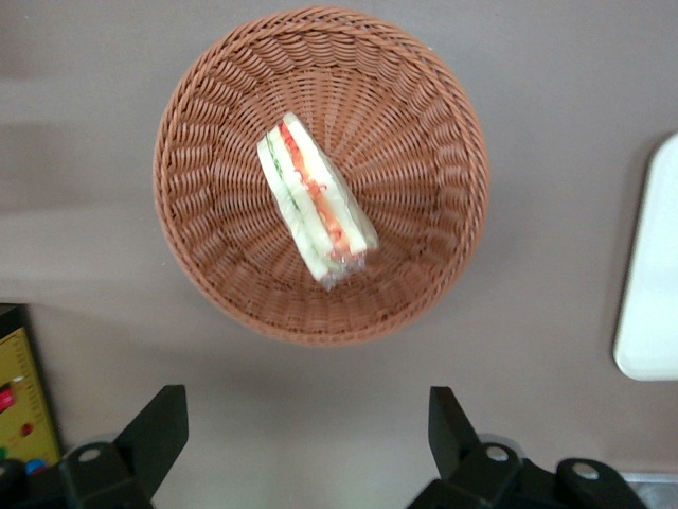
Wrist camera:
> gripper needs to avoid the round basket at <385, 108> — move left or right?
left
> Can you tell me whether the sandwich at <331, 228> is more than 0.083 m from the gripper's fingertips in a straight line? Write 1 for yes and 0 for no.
1
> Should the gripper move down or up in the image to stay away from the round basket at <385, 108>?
down
